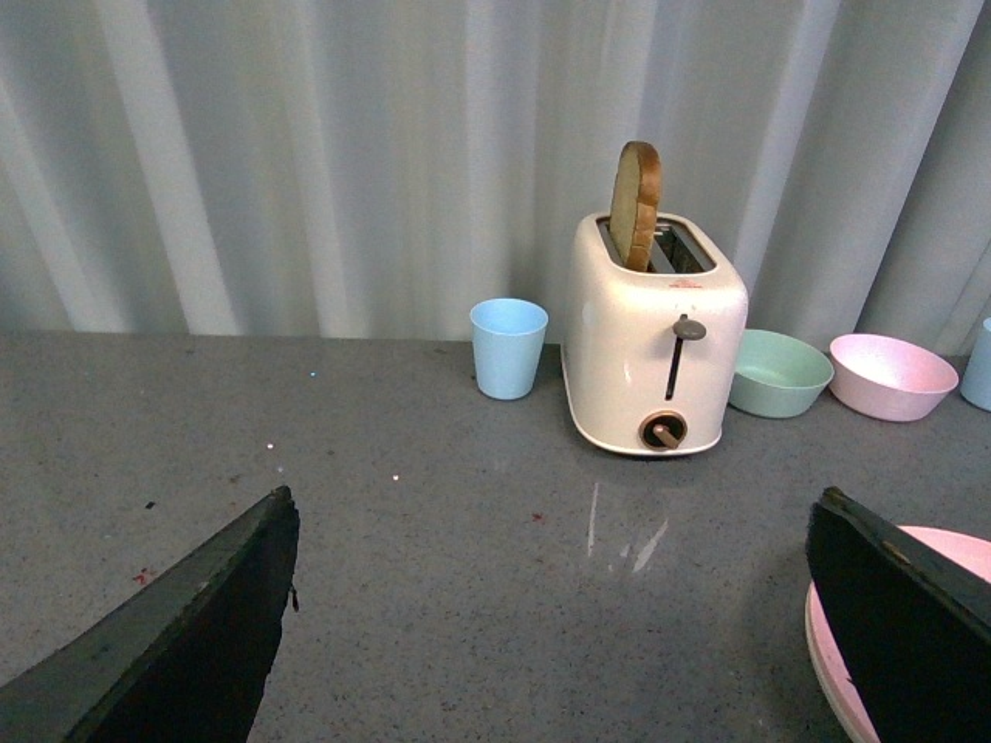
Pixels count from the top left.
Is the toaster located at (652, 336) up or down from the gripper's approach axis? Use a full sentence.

For pointing at the toaster located at (652, 336), the required vertical shift in the gripper's own frame is down.

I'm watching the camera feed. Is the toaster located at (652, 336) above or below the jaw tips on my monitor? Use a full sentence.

The toaster located at (652, 336) appears above the jaw tips in the photo.

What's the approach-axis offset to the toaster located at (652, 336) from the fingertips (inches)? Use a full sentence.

For the fingertips to be even with the toaster located at (652, 336), the arm must advance 14.0 in.

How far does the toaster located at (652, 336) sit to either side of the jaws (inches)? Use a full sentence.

The TCP must translate sideways to align with the toaster located at (652, 336), by 4.5 in right.

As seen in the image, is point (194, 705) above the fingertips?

No.

